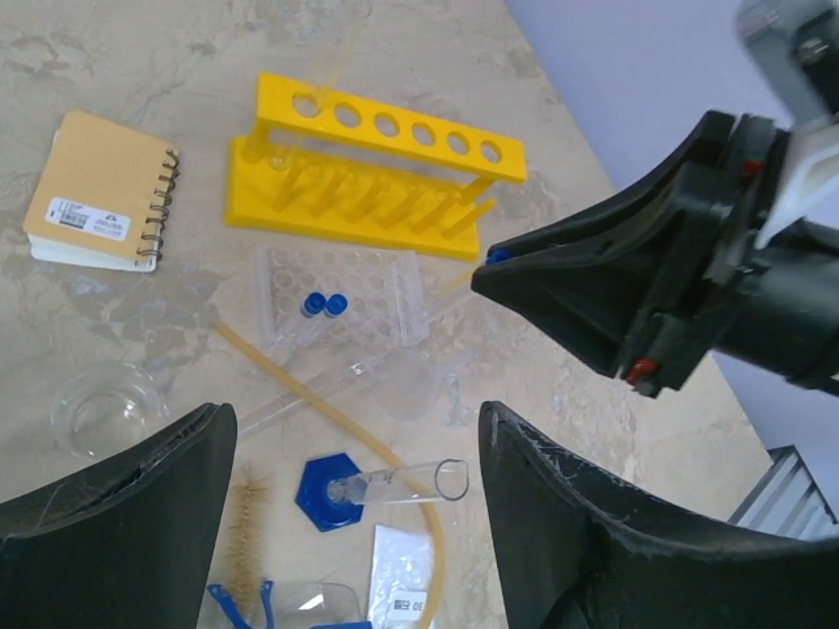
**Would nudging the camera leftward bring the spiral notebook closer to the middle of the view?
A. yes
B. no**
A

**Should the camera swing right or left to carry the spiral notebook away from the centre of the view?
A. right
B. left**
A

